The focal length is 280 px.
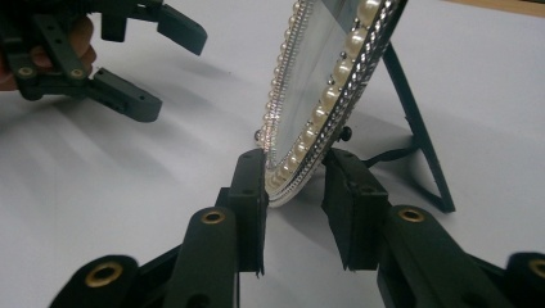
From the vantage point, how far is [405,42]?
28.9 centimetres

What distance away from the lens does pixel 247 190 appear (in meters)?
0.077

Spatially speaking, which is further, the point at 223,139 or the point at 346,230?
the point at 223,139

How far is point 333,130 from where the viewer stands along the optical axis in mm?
81

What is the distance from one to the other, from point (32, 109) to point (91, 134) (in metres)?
0.083

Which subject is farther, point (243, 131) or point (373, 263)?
point (243, 131)

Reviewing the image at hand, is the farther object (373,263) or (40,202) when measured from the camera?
(40,202)

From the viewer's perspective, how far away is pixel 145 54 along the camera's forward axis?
31.4cm

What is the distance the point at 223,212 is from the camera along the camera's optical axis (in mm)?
70

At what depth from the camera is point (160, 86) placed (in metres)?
0.269

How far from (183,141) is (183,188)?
0.045 m

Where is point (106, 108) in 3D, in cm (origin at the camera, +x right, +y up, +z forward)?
(-15.1, 4.1, 25.3)

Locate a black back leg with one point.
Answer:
[417,135]

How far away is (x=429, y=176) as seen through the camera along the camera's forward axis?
178mm

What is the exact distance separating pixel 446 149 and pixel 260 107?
0.470ft

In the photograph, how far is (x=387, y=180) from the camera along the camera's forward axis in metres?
0.179

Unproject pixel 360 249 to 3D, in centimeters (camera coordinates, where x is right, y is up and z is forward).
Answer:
(2.4, -2.6, 7.5)

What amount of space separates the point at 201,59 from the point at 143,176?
0.155m
